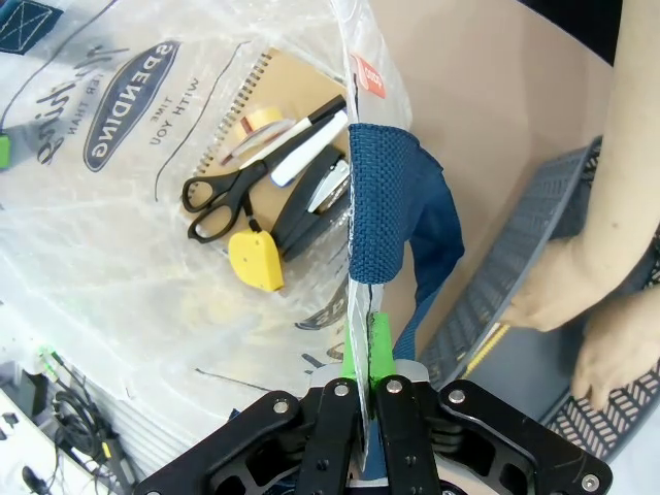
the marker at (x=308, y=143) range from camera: 339 mm
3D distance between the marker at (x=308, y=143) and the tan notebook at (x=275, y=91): 85 mm
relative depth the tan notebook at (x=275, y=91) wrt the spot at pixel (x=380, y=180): 264 mm
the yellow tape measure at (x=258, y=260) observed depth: 353 mm
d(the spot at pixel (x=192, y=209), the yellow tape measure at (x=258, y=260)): 112 mm
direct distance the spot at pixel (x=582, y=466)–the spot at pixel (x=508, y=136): 349 mm
